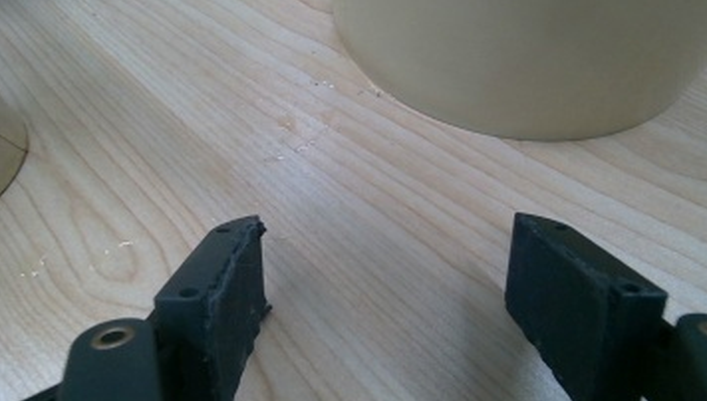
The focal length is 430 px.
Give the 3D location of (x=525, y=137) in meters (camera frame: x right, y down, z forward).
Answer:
(0.053, -0.019, 0.134)

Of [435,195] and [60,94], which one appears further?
[60,94]

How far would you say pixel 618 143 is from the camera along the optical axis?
134mm

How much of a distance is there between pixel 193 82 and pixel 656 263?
0.492ft

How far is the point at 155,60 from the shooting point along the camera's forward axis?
0.154 m

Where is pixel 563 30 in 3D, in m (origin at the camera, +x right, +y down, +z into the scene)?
(0.050, -0.041, 0.105)

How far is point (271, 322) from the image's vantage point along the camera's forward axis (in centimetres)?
10.4

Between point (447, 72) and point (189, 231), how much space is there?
0.280ft

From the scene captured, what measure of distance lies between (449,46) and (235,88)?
72 mm

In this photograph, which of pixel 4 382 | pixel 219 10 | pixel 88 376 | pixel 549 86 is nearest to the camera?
pixel 88 376

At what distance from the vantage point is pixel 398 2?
0.396 ft

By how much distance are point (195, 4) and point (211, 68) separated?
0.039m

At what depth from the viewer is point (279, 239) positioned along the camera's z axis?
116 millimetres

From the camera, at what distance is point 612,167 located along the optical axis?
12.9 centimetres

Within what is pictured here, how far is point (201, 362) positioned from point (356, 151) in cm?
8.4

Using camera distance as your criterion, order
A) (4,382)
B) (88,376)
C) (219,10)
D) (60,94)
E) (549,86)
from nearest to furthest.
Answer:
1. (88,376)
2. (4,382)
3. (549,86)
4. (60,94)
5. (219,10)

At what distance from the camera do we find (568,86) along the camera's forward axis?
0.386 ft

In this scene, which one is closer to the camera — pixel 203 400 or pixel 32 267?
pixel 203 400

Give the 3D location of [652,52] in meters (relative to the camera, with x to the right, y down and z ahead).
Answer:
(0.077, -0.038, 0.112)

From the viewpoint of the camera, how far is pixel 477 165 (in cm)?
13.0

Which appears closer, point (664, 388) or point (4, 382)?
point (664, 388)

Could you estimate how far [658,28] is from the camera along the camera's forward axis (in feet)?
0.347

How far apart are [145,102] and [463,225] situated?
0.109 m
